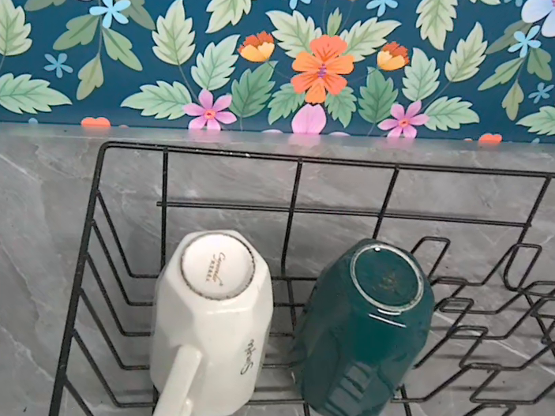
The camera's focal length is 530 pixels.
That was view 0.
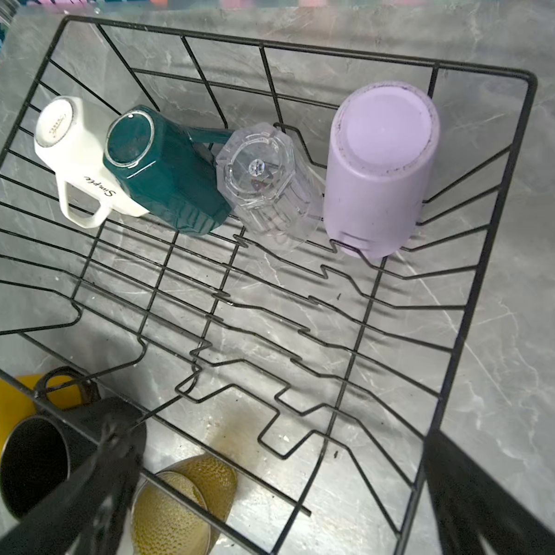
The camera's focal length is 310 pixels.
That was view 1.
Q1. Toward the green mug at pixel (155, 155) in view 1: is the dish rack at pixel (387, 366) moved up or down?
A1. Up

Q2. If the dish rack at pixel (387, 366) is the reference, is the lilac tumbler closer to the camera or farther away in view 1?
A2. Closer

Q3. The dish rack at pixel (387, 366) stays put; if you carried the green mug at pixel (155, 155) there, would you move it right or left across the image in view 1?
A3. Right

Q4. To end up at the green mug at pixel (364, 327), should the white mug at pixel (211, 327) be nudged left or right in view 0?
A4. Right

